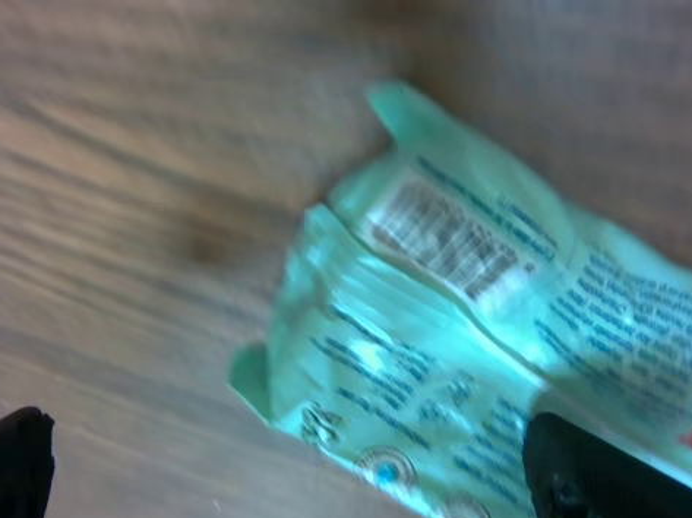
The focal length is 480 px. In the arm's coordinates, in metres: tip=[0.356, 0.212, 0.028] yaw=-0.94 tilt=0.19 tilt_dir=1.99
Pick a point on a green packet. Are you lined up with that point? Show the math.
Green packet: at (482, 309)
Where the gripper would land: (320, 358)
Error right in the picture ≈ 0.037 m
Error up in the picture ≈ 0.017 m
Picture right, in the arm's axes = (cos(yaw), sin(yaw)) = (cos(-0.94), sin(-0.94)) = (0.590, -0.808)
Picture up, in the arm's axes = (-sin(yaw), cos(yaw)) = (0.808, 0.590)
Move = error right · picture right + error up · picture up = 0.037 · (0.590, -0.808) + 0.017 · (0.808, 0.590) = (0.036, -0.020) m
Target = tip + move = (0.356, 0.212) + (0.036, -0.020) = (0.392, 0.192) m
Length of the move = √(0.036² + (-0.020)²) = 0.041 m
Lined up (within 0.02 m)? 0.041 ≥ 0.02, so no
